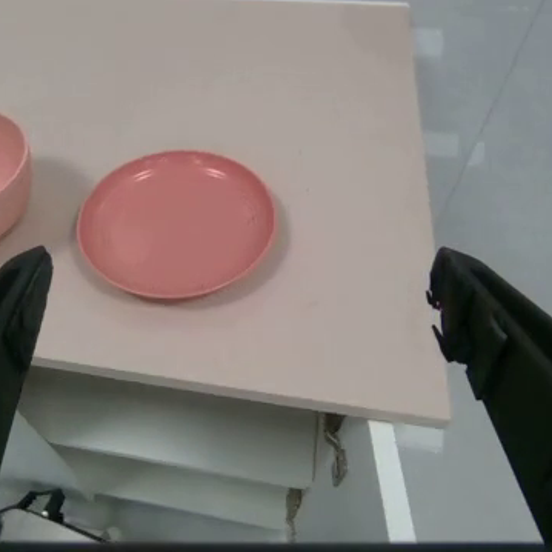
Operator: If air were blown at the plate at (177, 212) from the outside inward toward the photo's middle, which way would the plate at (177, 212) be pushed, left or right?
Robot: right
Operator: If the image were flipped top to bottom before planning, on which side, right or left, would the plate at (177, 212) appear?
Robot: left
